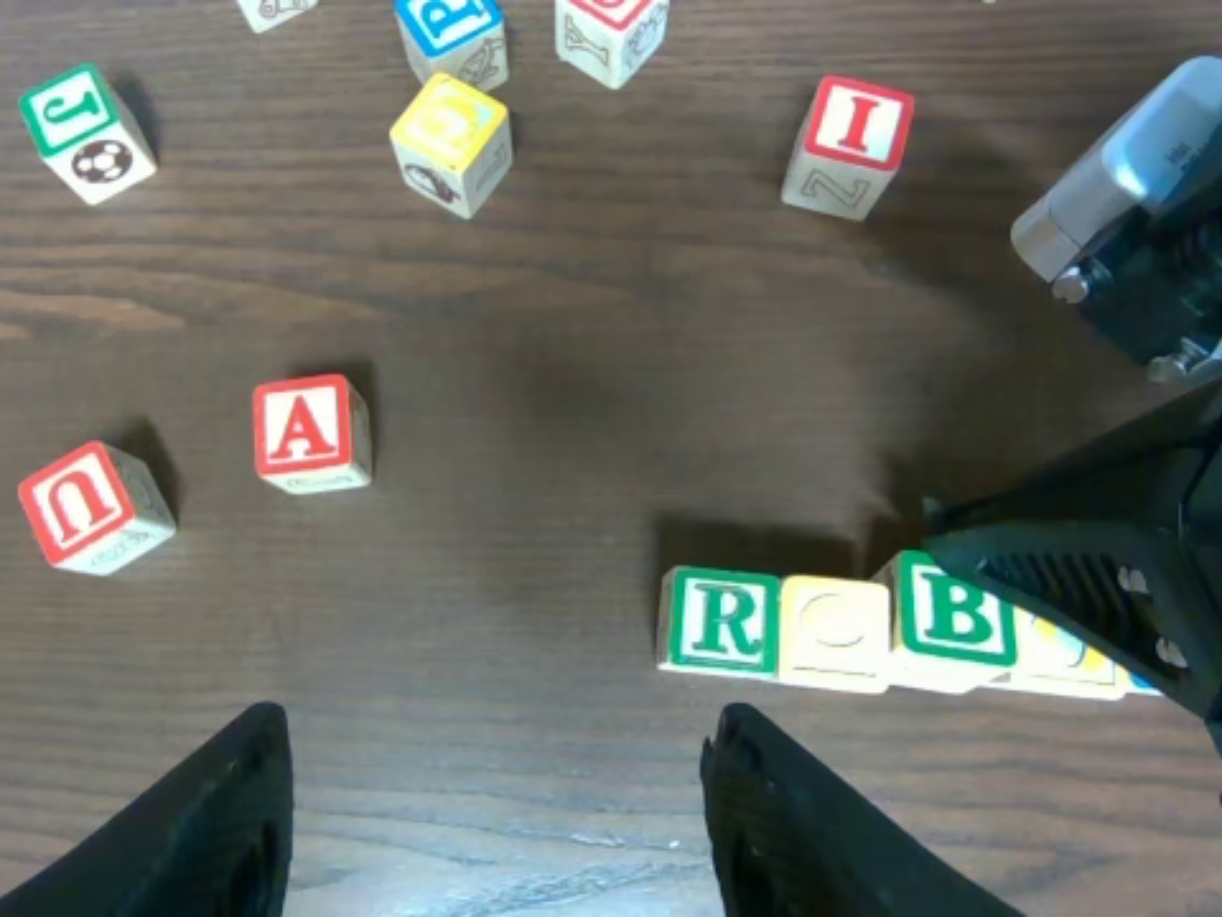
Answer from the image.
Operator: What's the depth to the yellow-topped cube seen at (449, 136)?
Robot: It's about 0.274 m away.
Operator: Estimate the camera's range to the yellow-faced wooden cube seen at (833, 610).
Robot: Around 0.231 m.
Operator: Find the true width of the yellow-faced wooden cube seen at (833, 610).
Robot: Around 0.030 m across.
